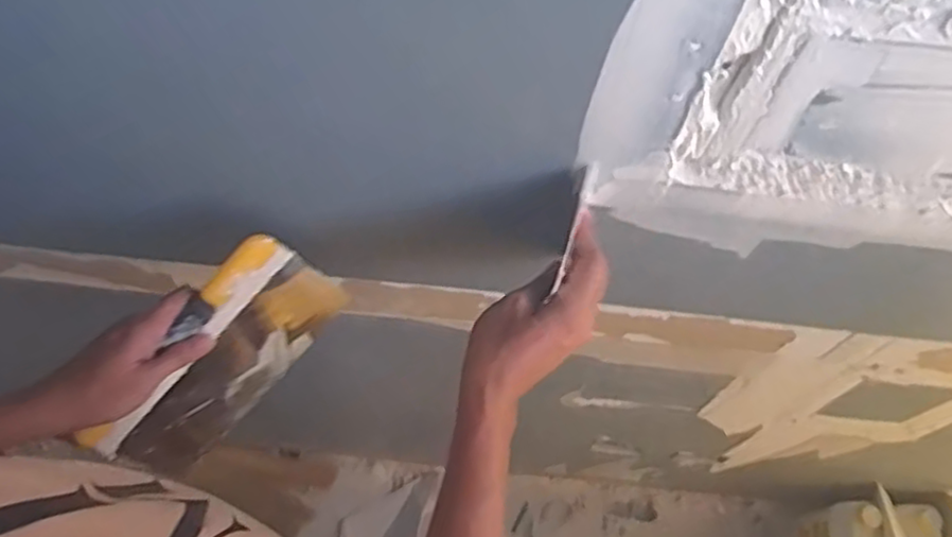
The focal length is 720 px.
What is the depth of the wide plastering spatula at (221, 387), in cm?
66.3
